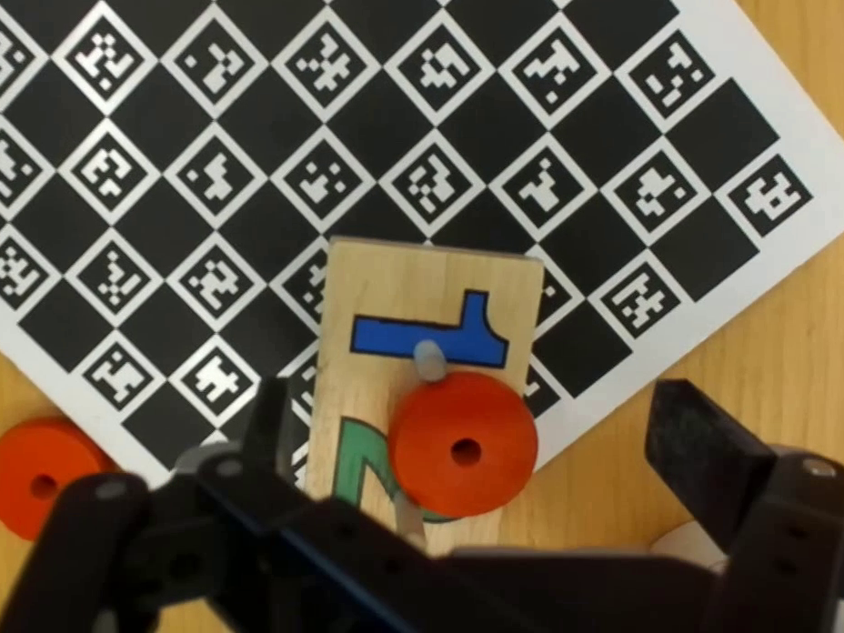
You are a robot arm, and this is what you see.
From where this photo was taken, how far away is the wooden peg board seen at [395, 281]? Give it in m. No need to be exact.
0.16 m
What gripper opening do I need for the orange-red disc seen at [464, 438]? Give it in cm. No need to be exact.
4 cm
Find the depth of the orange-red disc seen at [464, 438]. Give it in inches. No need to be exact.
6 in
